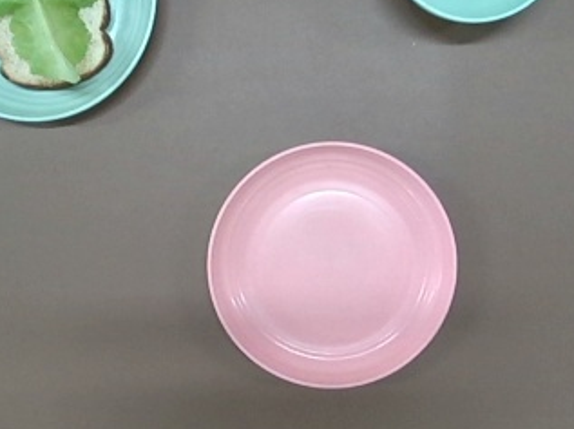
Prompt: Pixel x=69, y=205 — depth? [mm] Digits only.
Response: 586

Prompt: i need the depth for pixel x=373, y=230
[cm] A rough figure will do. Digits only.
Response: 58

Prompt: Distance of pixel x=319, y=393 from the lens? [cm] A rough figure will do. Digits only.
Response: 59

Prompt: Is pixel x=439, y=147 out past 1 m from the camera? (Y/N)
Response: N

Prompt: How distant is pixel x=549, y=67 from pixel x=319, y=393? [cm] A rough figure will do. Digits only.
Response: 33

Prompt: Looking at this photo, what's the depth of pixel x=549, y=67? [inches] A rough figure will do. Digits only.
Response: 22

